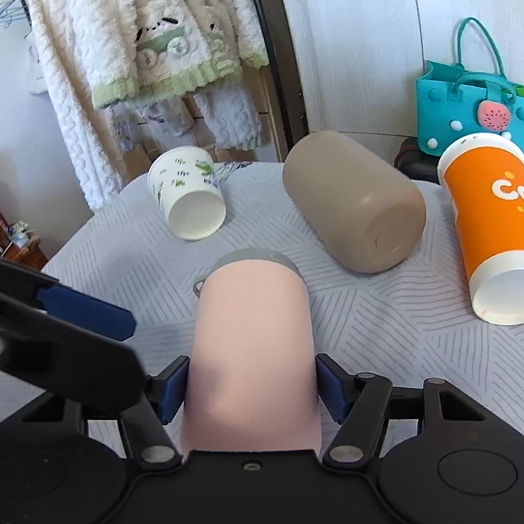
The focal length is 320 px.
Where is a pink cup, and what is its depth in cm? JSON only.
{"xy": [252, 392], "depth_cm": 10.6}
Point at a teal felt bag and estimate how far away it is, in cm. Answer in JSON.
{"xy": [457, 102], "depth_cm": 47.7}
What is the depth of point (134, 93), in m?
0.519
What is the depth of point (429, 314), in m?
0.186
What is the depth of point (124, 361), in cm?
7.5
